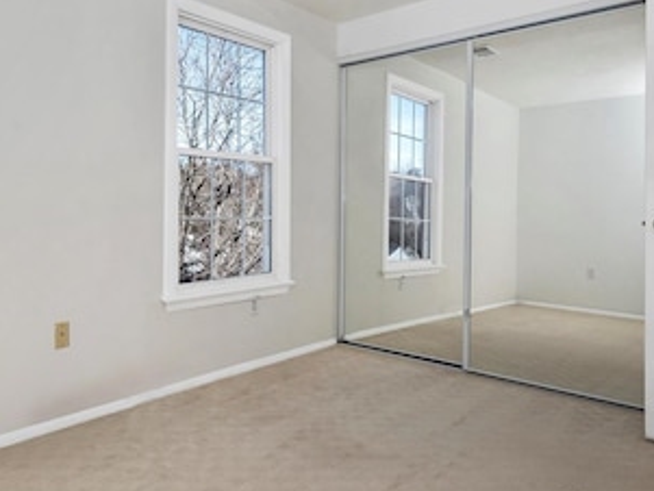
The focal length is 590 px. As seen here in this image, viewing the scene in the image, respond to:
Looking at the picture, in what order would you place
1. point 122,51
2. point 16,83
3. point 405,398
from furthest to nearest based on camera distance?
point 405,398
point 122,51
point 16,83

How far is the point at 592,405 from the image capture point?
11.2 feet

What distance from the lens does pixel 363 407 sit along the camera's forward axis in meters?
3.12

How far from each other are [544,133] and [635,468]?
2013 millimetres

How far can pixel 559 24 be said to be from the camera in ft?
11.6

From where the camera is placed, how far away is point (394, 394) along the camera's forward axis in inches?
132

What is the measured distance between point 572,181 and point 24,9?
3.13 metres

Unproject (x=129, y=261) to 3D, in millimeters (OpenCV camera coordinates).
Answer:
(-982, 79, 2804)

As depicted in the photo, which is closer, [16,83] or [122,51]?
[16,83]

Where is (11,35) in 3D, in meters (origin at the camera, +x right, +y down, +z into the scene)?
(-1.30, -0.87, 2.21)

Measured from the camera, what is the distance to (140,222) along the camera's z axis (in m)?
2.84

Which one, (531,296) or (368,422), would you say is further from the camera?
(531,296)

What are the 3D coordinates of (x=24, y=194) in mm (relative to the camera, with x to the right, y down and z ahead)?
(-1282, -215, 2311)

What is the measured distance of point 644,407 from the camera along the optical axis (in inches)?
127

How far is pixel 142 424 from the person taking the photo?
8.69 feet

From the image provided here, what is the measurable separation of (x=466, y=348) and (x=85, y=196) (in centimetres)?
251

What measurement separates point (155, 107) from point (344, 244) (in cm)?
190

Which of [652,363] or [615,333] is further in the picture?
[615,333]

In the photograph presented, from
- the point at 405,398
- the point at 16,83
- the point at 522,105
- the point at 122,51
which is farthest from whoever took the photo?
the point at 522,105

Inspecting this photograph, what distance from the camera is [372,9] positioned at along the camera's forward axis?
4.02 metres

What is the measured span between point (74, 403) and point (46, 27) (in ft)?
5.54

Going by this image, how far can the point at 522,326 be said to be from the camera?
3.99 meters

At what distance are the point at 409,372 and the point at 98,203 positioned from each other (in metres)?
2.14
